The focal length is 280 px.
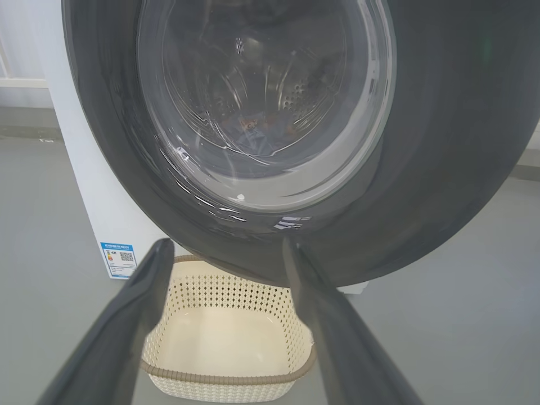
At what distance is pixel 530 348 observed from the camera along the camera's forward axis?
0.583 metres

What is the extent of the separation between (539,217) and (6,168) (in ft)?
6.013

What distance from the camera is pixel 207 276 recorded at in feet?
1.729

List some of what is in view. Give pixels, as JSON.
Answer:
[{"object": "basket", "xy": [224, 378]}]

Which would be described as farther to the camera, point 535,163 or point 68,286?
point 535,163

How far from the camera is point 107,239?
50.7 cm

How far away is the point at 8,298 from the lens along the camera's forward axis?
0.513 m

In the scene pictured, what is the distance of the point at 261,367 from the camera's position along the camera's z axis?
49.1cm

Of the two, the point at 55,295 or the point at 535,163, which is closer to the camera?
the point at 55,295

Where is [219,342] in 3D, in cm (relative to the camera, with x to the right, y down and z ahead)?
(-9.6, 26.6, 52.0)

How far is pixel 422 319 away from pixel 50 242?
2.908 ft

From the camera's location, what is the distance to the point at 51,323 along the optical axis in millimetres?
492

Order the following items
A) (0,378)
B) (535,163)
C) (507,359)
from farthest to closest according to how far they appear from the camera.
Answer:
(535,163), (507,359), (0,378)

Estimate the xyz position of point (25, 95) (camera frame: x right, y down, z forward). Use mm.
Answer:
(-965, -424, 948)

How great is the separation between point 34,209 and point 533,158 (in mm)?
1914

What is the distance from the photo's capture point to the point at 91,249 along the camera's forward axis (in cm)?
63.9

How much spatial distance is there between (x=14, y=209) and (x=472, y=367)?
1.133m

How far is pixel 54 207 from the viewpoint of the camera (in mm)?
717
